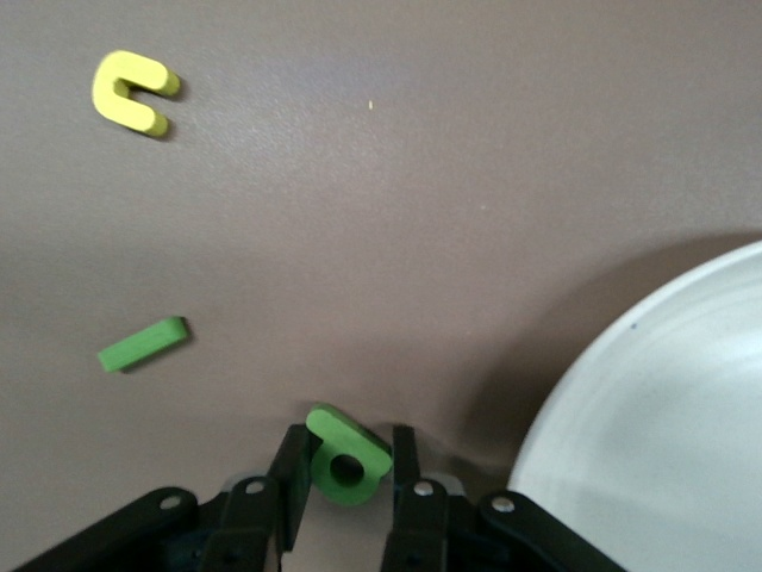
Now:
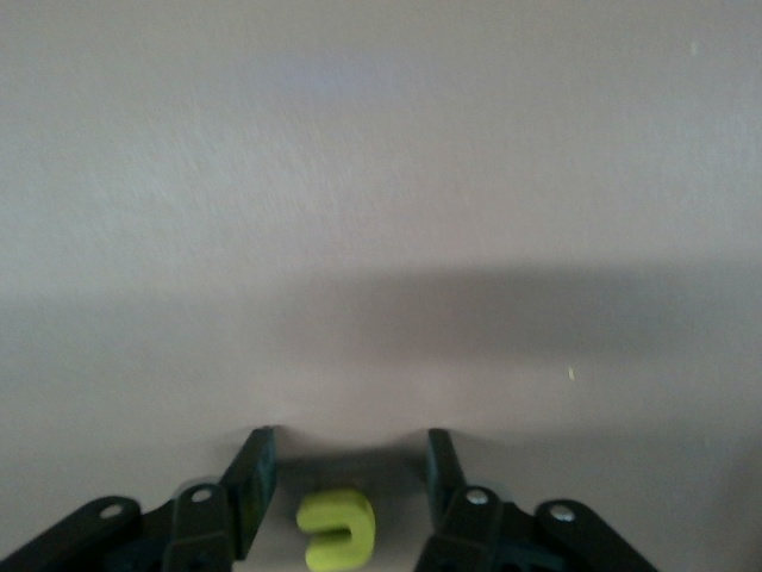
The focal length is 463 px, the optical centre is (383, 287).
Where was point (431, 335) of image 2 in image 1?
[251, 35]
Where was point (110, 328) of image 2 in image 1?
out of view
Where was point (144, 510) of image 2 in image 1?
on the gripper
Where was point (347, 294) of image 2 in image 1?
out of view
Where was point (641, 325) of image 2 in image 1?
[447, 73]
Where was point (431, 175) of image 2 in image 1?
out of view
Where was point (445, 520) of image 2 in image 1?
on the gripper
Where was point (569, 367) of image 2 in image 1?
[370, 98]
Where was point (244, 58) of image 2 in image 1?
out of view
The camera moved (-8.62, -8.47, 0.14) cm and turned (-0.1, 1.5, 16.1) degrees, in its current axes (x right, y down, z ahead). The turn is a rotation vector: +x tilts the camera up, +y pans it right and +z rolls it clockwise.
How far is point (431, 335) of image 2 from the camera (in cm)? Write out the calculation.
Match in image 1: (251, 35)
Lens distortion: small
Without the rotation = (251, 35) rotated by (0.1, -1.5, -16.1) degrees = (172, 80)
Shift in x = 172 − 431 = -259 px
Pixels from centre = 172 − 383 = -211 px
Depth = (focal length × move right − pixels from centre × move ahead) ÷ shift = (463 × (-8.62) − (-211) × 0.14) ÷ (-259) = (-3991.06 − (-29.54)) ÷ (-259) = -3961.52 ÷ (-259) = 15.3 cm
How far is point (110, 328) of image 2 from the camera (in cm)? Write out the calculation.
Match in image 1: out of view, so can't triangulate
Estimated depth ≈ 15.7 cm
